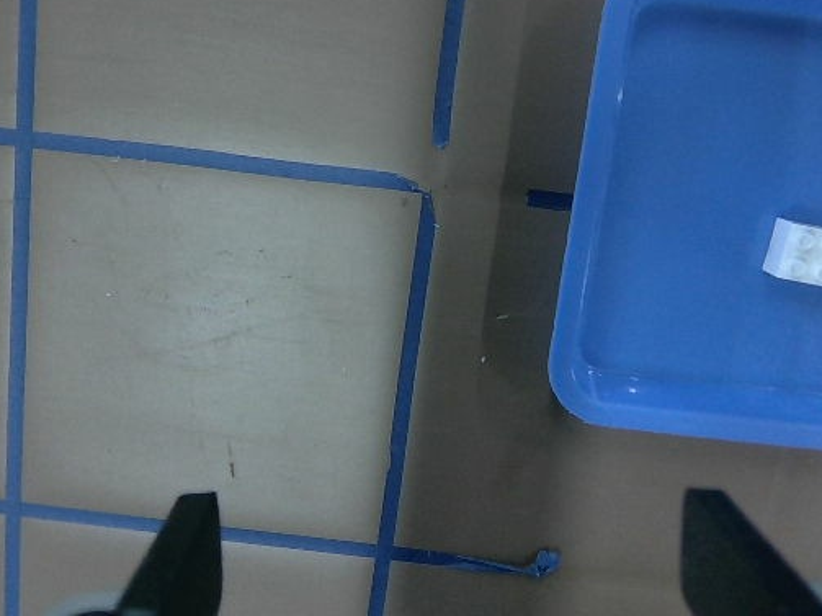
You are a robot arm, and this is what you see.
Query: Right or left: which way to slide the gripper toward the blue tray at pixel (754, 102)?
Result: right
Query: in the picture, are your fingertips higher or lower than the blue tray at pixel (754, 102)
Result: lower
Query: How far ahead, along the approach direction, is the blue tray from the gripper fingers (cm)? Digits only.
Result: 28.1
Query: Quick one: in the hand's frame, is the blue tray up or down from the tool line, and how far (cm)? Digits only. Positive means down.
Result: -9.9
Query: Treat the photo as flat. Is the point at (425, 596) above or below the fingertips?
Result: below
